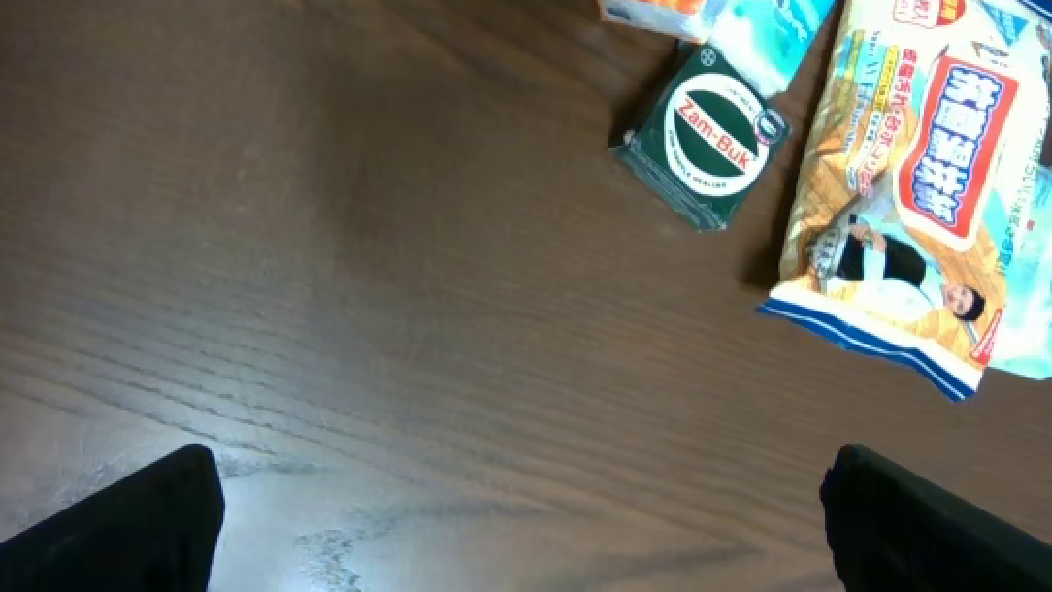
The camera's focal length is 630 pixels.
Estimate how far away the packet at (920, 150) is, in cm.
31.1
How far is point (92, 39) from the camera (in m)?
0.239
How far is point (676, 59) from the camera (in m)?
0.296
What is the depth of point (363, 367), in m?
0.266
